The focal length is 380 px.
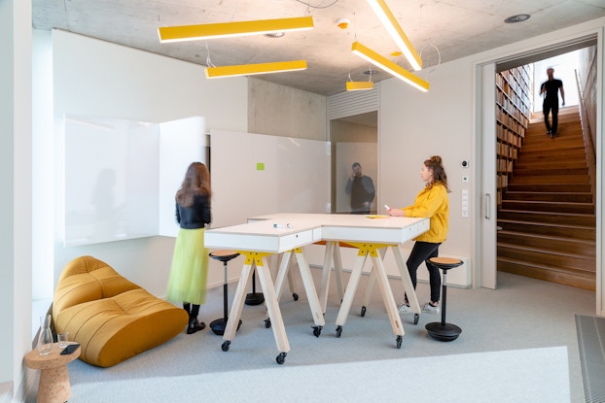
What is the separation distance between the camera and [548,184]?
6934 millimetres

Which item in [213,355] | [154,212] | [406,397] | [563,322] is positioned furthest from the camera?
[154,212]

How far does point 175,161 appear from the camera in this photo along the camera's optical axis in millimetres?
4516

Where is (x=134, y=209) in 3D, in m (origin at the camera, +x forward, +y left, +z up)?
(4.49, 1.97, -0.09)

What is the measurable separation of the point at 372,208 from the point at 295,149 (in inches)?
65.3

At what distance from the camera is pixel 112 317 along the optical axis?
3041 mm

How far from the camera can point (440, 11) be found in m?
3.81

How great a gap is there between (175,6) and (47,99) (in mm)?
1770

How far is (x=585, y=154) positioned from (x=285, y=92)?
5.59m

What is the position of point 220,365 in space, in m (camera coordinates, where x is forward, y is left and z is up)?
(2.92, 0.63, -1.25)

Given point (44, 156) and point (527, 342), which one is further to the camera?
point (44, 156)

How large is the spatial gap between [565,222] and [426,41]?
3.74 meters

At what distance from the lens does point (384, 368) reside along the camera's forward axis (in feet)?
9.39

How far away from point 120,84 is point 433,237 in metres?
3.92

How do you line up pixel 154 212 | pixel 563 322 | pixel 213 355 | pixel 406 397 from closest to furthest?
pixel 406 397 → pixel 213 355 → pixel 563 322 → pixel 154 212

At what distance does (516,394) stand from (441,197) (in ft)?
6.22

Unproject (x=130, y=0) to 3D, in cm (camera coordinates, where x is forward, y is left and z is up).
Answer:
(352, 158, 185)

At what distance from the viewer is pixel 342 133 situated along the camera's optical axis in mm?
7207

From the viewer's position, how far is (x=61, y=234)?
4082 mm

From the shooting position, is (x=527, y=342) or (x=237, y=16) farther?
(x=237, y=16)

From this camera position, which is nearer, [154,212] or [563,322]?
[563,322]

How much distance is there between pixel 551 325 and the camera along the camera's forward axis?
144 inches

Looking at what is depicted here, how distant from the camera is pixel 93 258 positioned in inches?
156
